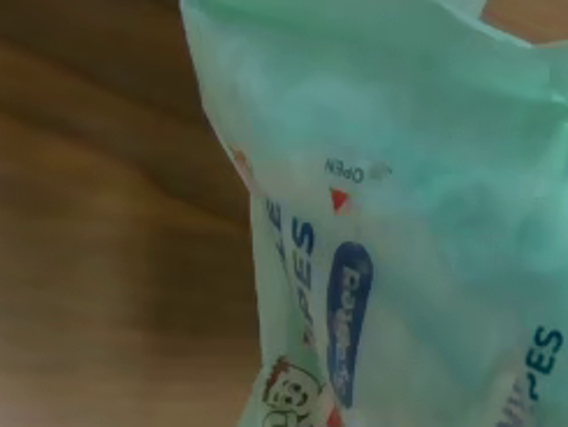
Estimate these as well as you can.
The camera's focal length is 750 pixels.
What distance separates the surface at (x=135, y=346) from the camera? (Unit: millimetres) 192 mm.
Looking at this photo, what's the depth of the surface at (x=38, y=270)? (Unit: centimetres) 18.5 cm.
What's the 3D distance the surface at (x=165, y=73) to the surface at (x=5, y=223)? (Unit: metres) 0.053 m.
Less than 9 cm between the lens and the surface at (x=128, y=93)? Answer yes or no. No.
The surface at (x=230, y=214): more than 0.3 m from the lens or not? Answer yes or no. No.
